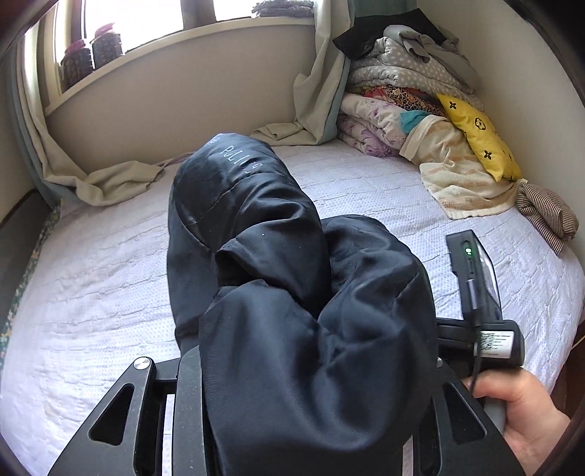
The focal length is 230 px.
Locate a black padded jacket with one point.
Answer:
(241, 205)

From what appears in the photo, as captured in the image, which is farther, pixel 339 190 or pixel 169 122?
pixel 169 122

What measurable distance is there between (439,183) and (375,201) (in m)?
0.20

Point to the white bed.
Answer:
(91,275)

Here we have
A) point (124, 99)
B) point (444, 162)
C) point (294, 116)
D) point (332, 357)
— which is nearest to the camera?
point (332, 357)

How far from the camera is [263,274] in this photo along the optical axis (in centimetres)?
8.7

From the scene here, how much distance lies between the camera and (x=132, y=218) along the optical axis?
1.721 feet

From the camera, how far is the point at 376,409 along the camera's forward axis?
4.7cm

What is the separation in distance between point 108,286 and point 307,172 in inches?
21.99

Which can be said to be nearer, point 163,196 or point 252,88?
point 163,196

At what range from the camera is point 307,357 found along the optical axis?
62mm

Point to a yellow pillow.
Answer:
[475,136]

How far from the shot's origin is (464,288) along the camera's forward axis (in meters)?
0.10

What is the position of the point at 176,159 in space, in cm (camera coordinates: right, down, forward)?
(-43.2, -35.4, 77.0)

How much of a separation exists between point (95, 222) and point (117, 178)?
0.19 metres

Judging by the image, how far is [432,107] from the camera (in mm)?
486

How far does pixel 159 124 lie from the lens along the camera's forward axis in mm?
667

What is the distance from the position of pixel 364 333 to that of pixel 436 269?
1.050ft

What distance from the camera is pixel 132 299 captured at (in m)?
0.33

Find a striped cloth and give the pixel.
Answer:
(548,212)

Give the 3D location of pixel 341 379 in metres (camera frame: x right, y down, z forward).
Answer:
(0.016, 0.038, 0.056)
